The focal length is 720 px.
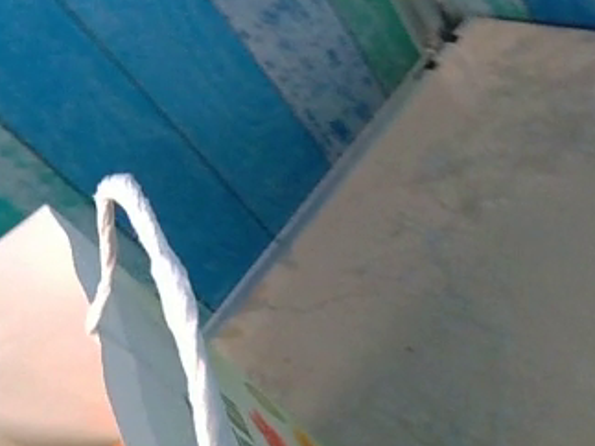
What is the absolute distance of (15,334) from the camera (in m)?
0.252

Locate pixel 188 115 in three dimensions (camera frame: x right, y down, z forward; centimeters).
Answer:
(-8.0, -7.8, 52.6)

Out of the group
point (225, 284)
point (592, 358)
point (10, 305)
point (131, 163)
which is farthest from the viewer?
point (225, 284)

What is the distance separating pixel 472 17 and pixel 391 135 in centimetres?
13.7

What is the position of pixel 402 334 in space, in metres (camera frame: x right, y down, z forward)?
(0.063, 0.068, 0.446)

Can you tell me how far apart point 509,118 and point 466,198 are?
66 mm

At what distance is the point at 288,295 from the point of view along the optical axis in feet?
1.683

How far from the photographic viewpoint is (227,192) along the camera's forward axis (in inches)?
22.41

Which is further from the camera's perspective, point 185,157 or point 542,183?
point 185,157

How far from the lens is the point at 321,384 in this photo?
455mm

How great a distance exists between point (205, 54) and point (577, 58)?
253 mm

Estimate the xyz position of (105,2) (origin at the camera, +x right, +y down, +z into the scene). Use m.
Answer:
(-0.125, -0.143, 0.463)

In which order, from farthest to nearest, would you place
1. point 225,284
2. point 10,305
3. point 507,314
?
point 225,284 → point 507,314 → point 10,305

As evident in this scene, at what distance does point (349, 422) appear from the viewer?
42.8 cm

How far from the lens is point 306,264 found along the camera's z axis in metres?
0.523

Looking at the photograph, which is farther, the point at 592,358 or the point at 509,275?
the point at 509,275

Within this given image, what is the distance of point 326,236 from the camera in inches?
20.79

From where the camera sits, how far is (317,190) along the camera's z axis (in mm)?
608

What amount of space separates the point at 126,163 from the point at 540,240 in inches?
10.90

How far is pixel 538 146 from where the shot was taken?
0.480m

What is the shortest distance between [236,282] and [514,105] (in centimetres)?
25.3

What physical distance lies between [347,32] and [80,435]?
40.6 cm

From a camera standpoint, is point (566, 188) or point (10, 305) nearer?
point (10, 305)
